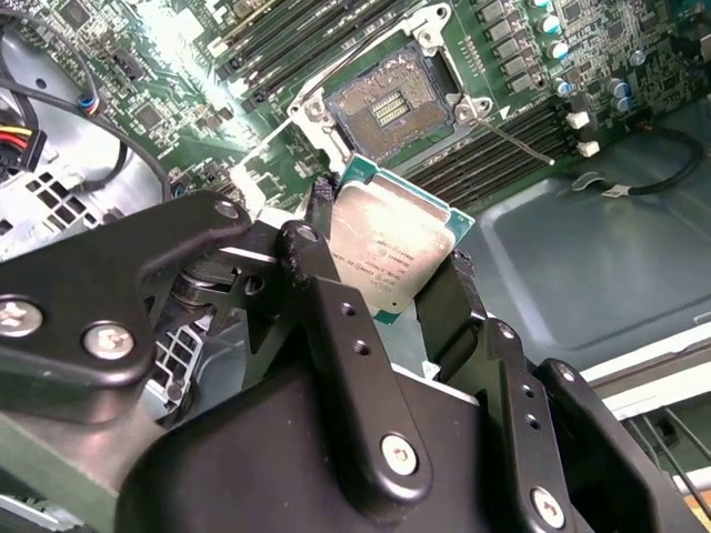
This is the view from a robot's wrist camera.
the spot at pixel (494, 19) camera depth (meters) = 0.226
range to the cpu @ (392, 243) (meters) = 0.153
the spot at pixel (58, 154) distance to camera (meters) = 0.284
the spot at pixel (489, 126) camera range (meters) = 0.259
